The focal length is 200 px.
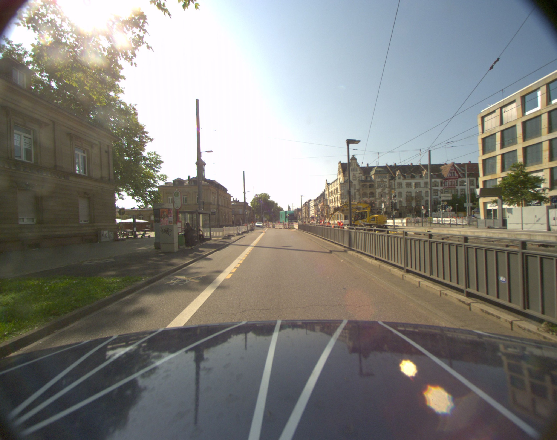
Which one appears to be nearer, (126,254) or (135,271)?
(135,271)

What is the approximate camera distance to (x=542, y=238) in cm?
1005

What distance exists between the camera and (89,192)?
1578 cm

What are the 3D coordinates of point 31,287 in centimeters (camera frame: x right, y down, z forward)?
(-629, 166, 496)

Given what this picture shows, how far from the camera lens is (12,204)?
1123cm

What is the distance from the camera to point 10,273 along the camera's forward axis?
6928 mm

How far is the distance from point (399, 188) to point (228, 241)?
7725 centimetres

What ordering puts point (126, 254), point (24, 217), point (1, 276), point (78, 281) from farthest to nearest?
point (24, 217) > point (126, 254) > point (1, 276) > point (78, 281)

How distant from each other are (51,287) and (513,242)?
2036 centimetres

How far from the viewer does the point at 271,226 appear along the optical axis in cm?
4717

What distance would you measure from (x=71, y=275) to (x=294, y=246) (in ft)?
31.6

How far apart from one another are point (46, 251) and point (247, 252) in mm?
12781

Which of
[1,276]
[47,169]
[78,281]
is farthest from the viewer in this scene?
[47,169]

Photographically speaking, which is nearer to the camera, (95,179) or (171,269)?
(171,269)

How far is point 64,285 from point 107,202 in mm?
15730

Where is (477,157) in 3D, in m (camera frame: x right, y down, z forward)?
(35.22, -11.55, 34.75)

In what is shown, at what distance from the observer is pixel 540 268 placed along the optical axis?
4663mm

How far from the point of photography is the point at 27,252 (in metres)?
11.5

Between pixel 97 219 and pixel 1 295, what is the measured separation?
15.2 metres

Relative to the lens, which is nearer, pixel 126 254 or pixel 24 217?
pixel 126 254

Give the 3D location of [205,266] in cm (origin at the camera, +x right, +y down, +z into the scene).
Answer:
(-302, 179, 798)

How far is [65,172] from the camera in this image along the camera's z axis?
14126 mm

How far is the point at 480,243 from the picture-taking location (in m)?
10.9
